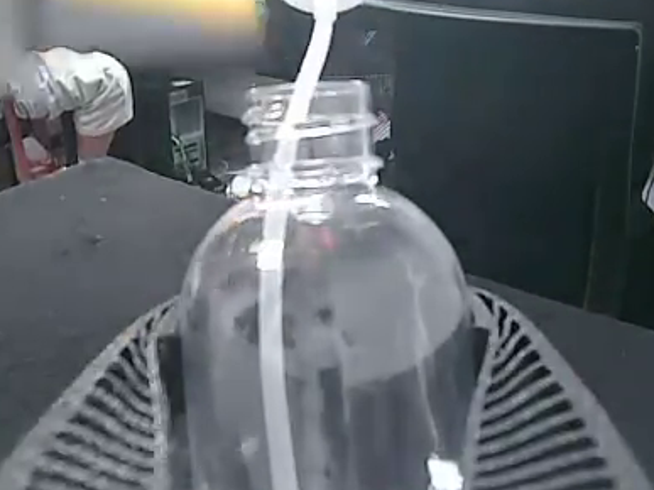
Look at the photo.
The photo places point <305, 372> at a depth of 0.13 m.
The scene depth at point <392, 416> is 0.13 m.
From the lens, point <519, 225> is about 0.90 m away.
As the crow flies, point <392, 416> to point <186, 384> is 0.04 m.
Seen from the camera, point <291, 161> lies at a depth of 0.13 m.
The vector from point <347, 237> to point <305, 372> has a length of 0.02 m.
